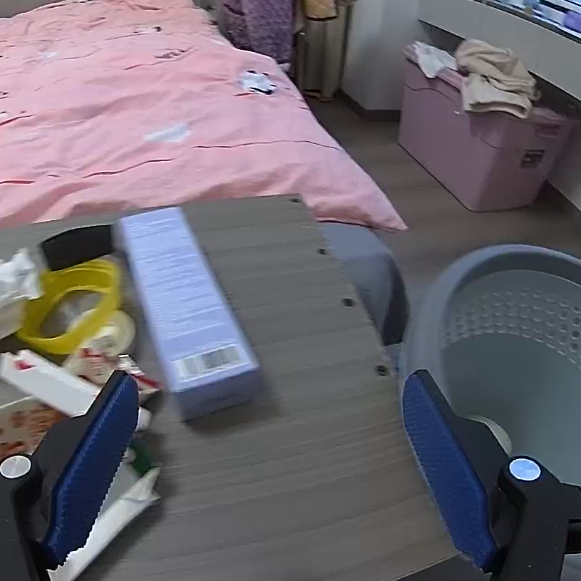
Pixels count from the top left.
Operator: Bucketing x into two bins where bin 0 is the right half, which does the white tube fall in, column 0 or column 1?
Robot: Column 1
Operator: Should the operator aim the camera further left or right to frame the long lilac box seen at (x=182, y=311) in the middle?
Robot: Left
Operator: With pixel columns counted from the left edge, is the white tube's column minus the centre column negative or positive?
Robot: Negative
